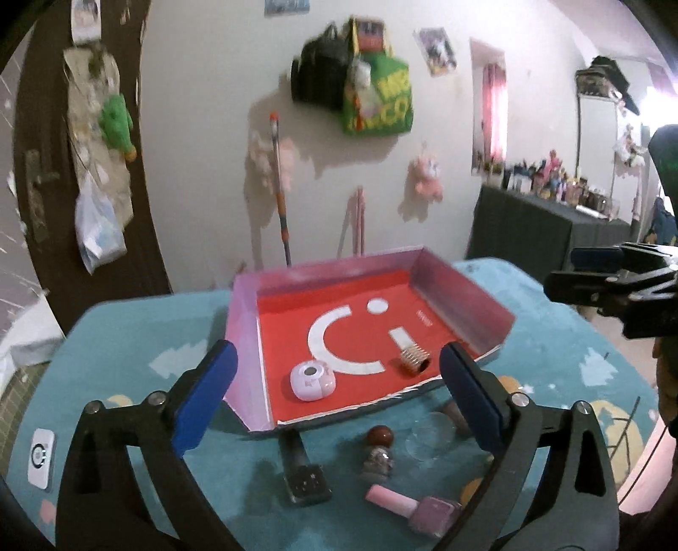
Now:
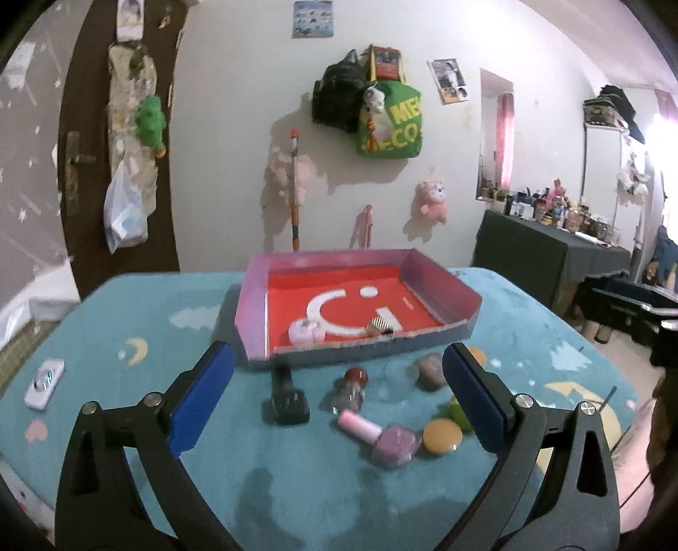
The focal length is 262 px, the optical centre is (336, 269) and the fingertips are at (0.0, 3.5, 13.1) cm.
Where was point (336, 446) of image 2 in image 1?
[366, 524]
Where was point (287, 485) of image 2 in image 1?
out of view
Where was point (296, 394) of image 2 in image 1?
[313, 474]
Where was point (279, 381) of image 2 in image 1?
[289, 449]
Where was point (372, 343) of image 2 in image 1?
[396, 396]
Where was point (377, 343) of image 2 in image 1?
[402, 395]
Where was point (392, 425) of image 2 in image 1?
[427, 496]
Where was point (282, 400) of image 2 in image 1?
[298, 483]
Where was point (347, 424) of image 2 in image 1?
[377, 499]
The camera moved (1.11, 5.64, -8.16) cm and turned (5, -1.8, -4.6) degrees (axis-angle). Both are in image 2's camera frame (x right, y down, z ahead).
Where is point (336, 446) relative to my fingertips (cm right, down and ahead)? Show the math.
Match in image 1: (366, 524)
Lens distortion: too large to triangulate
Estimated depth ≈ 19.7 cm
Right of the camera ≈ 0.0 cm
Down from the camera ≈ 15.9 cm
Offset = (right, down, depth) − fingertips = (0.0, 15.9, 19.7) − (0.0, 3.5, 13.1) = (0.0, 12.4, 6.6) cm
Between the fingers? no
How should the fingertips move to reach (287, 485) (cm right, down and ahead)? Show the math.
Match in image 1: out of view, so can't triangulate
Estimated depth ≈ 15.6 cm
Right of the camera ≈ -4.0 cm
Down from the camera ≈ 17.5 cm
Offset = (right, down, depth) − fingertips = (-4.0, 17.5, 15.6) − (0.0, 3.5, 13.1) = (-4.0, 14.0, 2.5) cm
Between the fingers? no
